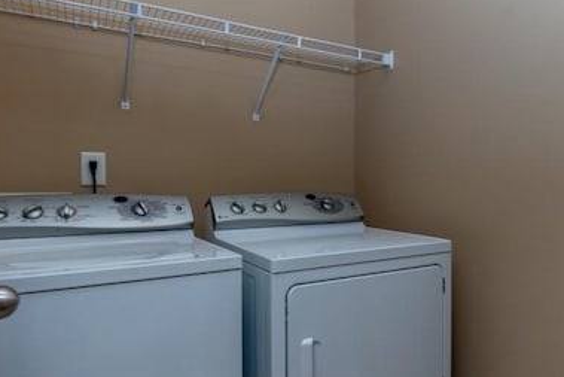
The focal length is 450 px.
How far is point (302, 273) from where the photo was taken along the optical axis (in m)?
1.25

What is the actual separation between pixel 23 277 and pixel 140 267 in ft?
0.78

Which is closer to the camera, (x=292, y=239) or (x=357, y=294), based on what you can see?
(x=357, y=294)

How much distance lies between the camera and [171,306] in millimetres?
1154

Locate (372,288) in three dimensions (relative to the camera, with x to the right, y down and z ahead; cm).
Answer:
(28, 31, 135)

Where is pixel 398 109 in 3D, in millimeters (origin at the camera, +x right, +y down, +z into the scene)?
(525, -350, 1990)

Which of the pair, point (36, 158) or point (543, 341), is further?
point (36, 158)

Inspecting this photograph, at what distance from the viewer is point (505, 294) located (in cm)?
147

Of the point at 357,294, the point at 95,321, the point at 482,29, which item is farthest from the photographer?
the point at 482,29

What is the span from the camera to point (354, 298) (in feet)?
4.34

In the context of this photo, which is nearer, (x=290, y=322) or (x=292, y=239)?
(x=290, y=322)

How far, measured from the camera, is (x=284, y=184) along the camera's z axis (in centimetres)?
212

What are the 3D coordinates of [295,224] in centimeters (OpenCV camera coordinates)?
(6, 14, 170)

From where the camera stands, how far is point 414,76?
1.89 metres

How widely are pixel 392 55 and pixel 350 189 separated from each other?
68 cm

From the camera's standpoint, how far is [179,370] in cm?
116

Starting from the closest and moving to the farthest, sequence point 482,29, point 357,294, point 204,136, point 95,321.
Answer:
point 95,321
point 357,294
point 482,29
point 204,136

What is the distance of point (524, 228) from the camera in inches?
55.4

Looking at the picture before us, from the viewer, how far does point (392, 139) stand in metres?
2.03

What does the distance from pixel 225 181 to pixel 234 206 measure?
0.39 metres

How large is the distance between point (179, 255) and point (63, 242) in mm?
380

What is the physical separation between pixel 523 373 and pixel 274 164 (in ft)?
4.29

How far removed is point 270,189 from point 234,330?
94 cm
